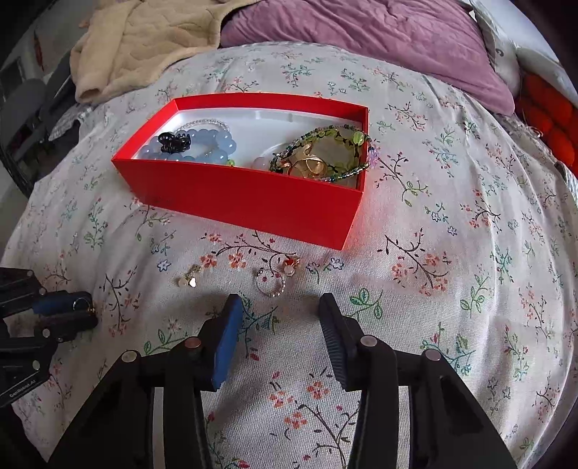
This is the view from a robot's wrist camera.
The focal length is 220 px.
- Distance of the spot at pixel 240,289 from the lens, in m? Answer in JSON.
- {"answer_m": 0.129}
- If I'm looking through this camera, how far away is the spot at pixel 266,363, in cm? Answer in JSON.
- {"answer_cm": 10.3}
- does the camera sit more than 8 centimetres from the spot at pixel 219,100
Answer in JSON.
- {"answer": true}
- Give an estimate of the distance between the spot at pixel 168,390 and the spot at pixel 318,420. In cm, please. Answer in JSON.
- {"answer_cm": 7.7}
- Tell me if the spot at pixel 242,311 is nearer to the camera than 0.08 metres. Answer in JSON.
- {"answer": false}
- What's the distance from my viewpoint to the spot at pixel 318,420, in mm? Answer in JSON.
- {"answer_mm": 85}
